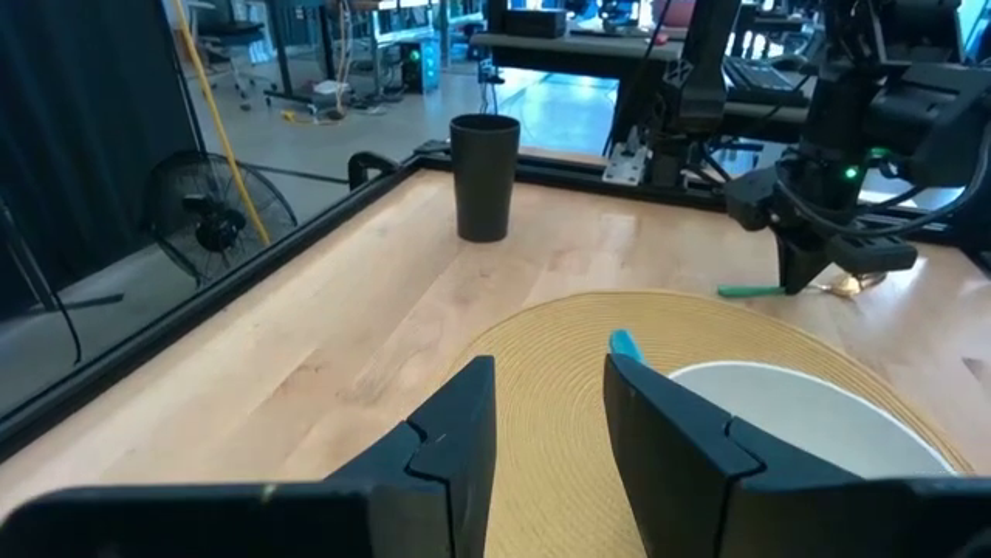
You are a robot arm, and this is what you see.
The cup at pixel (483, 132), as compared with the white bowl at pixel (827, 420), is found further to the left in the image.
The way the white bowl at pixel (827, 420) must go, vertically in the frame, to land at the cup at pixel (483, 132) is up.
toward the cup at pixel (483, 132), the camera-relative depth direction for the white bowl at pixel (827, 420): farther
